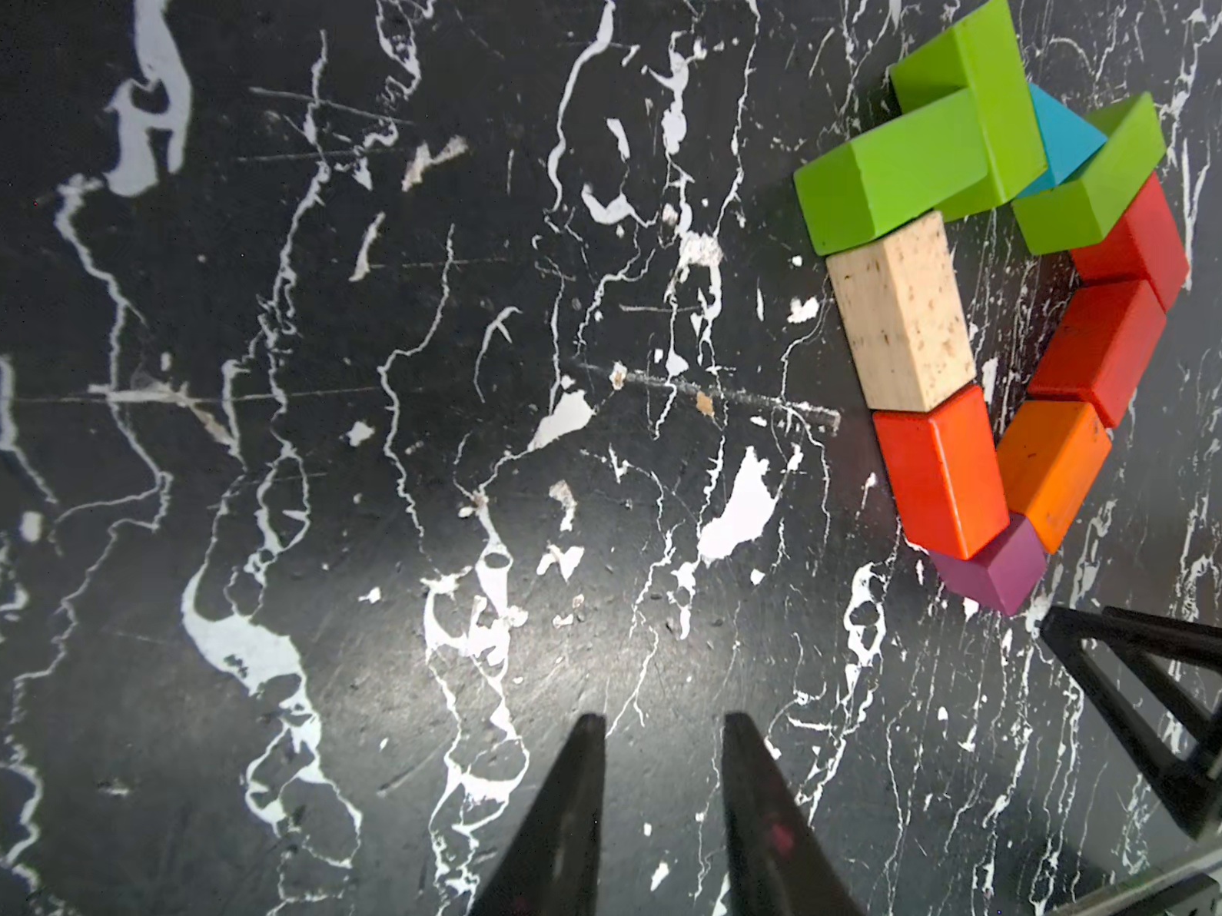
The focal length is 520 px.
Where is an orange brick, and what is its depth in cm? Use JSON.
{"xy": [937, 446], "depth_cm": 19.0}
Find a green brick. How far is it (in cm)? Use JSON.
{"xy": [901, 167], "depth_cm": 16.7}
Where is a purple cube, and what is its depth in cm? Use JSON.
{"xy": [998, 578], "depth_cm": 21.1}
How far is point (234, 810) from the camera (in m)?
0.134
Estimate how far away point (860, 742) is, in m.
0.230
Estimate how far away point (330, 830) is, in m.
0.144
